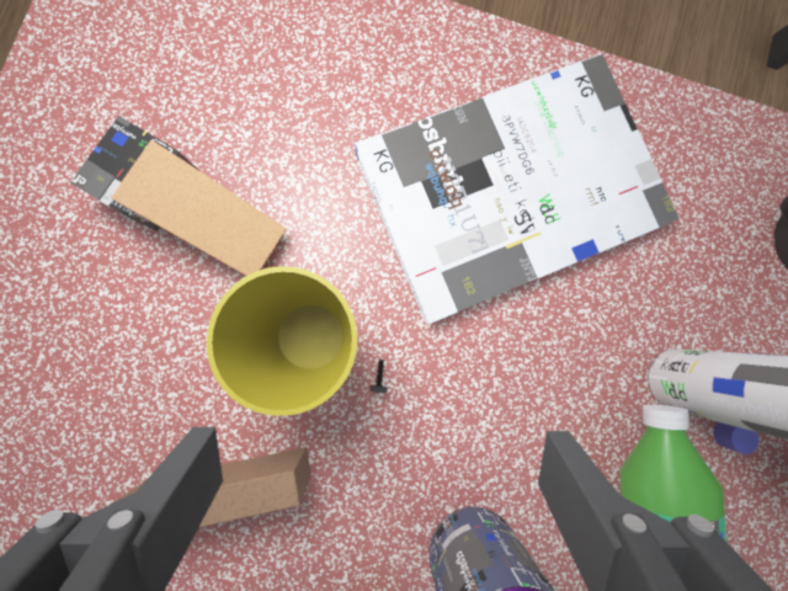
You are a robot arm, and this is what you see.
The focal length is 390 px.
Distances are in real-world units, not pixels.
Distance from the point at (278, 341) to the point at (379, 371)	8.8 centimeters
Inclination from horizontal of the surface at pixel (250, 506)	0 deg
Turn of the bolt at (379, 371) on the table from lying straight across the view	84 deg
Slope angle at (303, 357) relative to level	0 deg
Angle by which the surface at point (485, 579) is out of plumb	0 deg
